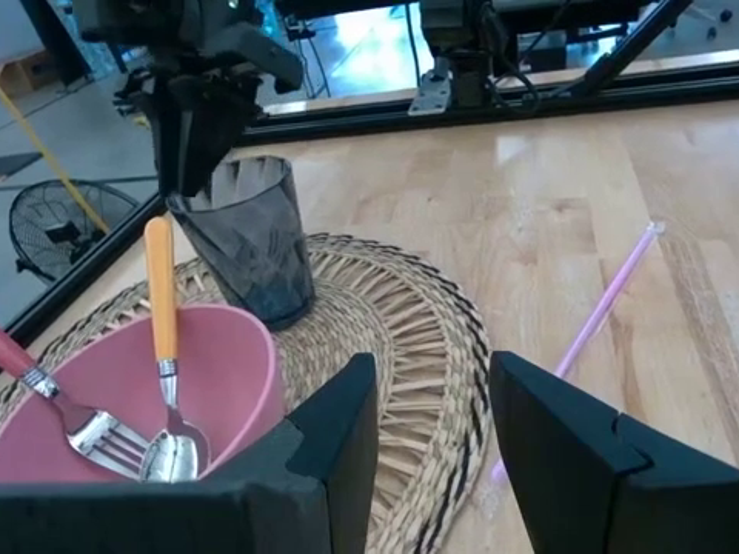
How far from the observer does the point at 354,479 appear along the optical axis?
7.6cm

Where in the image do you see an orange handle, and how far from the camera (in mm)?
[163,308], 305 mm

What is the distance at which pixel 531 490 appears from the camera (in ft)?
0.27

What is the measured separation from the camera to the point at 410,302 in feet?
1.28

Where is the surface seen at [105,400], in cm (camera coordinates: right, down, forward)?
(-16.1, 7.6, 30.6)

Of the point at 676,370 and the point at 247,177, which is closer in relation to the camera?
the point at 676,370

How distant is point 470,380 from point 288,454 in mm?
267

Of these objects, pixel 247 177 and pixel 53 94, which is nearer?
pixel 247 177

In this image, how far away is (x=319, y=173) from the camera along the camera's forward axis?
0.63 m

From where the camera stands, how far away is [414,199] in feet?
1.72

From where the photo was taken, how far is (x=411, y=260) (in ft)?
1.43

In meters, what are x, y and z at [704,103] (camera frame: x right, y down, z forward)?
(0.391, -0.202, 0.568)

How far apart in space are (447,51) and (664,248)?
1.259 ft

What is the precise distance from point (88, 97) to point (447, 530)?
5934 millimetres

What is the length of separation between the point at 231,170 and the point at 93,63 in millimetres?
5863

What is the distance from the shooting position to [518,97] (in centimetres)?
63.5

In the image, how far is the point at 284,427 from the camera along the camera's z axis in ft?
0.24

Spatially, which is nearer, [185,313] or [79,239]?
[185,313]
